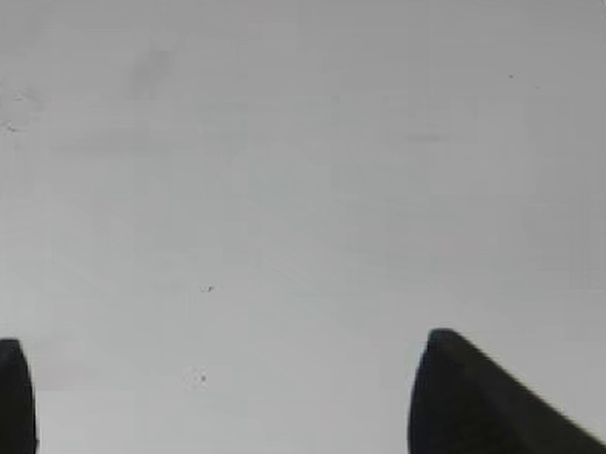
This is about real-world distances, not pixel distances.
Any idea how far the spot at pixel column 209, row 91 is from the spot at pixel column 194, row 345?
The direct distance between the spot at pixel column 209, row 91 and the spot at pixel column 194, row 345 works out to 186 millimetres.
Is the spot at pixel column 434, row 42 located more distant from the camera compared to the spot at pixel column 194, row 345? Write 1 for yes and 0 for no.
1
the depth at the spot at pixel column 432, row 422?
The spot at pixel column 432, row 422 has a depth from the camera of 113 millimetres.
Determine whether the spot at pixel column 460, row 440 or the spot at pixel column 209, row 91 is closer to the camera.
Of the spot at pixel column 460, row 440 and the spot at pixel column 209, row 91, the shallower in depth is the spot at pixel column 460, row 440.
